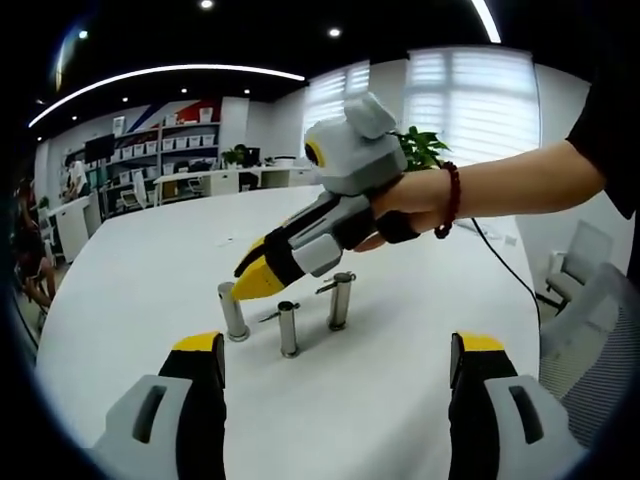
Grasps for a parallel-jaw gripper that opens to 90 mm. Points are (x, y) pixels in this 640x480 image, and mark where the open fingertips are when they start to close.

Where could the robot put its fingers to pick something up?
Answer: [[271, 323], [303, 338]]

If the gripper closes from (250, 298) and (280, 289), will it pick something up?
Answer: No

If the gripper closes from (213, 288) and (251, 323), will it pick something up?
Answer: Yes

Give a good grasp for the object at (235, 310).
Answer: [[210, 307], [252, 299]]

